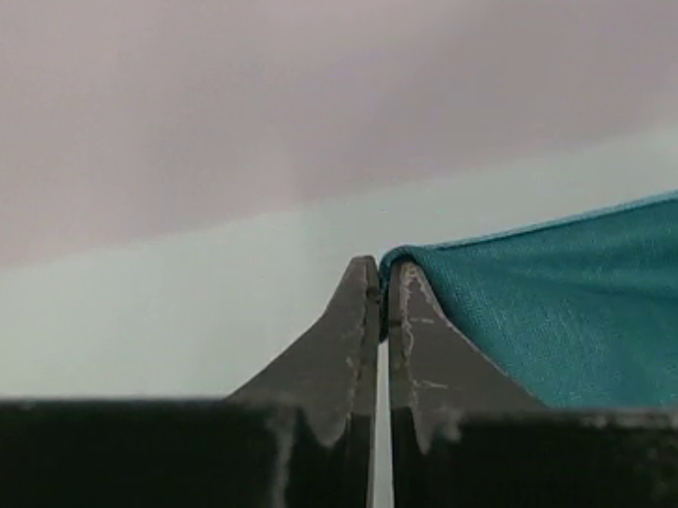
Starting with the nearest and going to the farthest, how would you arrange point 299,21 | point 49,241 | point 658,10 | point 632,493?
point 632,493
point 299,21
point 658,10
point 49,241

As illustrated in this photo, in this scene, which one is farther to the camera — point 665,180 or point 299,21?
point 665,180

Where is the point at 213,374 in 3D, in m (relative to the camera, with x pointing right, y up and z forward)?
(-0.100, -0.095, 0.604)

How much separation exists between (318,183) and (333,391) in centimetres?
60.5

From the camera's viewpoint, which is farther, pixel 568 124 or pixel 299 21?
pixel 568 124

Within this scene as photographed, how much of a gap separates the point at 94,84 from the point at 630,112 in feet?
1.64

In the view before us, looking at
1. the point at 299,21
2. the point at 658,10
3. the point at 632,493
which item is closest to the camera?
the point at 632,493

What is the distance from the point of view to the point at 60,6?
19.26 inches

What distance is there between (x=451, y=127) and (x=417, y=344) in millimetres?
586

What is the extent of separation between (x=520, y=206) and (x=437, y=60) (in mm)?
169

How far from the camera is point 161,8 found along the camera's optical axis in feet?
1.65

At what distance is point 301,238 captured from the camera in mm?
676

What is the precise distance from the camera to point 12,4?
48.2cm

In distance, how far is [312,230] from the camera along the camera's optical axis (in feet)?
2.23

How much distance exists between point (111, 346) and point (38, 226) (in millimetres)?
128

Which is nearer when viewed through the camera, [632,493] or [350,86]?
[632,493]

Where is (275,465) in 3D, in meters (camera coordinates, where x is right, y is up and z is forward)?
(-0.003, -0.011, 0.038)

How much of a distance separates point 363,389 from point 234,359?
0.54m

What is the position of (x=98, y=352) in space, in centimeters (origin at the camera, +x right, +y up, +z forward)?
(-19.8, -7.9, 62.4)

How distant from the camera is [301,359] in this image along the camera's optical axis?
95mm

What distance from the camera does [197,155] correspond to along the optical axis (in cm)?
62.6

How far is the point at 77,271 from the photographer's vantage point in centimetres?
67.4

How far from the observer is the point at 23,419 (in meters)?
0.04
